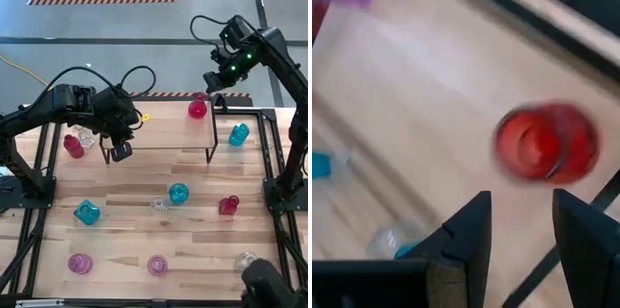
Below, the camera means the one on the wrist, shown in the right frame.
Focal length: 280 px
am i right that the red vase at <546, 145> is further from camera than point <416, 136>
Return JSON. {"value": false}
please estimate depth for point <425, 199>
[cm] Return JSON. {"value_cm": 31.4}
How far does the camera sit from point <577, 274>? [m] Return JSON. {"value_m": 0.076}
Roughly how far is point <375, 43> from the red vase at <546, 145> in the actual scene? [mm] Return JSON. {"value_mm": 271}
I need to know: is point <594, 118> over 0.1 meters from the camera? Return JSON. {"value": true}
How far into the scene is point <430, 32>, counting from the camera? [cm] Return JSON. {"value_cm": 30.3}
